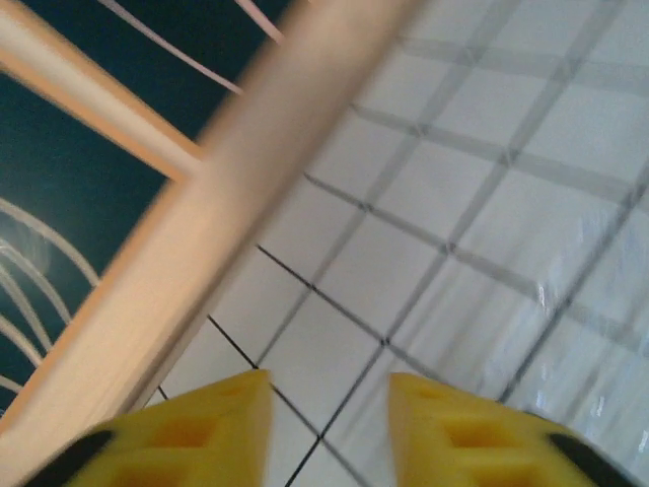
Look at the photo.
Tell me: point (513, 143) or point (646, 157), which is nearer the camera? Reply in plain English.
=> Should be point (646, 157).
Tell me: point (639, 239) or point (437, 177), which is nearer the camera? Reply in plain English.
=> Should be point (639, 239).
How far is point (111, 189) from me, looking through this camera? Measure in centimeters. Reply in plain English.
=> That's 37.4 centimeters.
is point (212, 118) further away than 20 centimeters from cam
(yes/no)
=> Yes
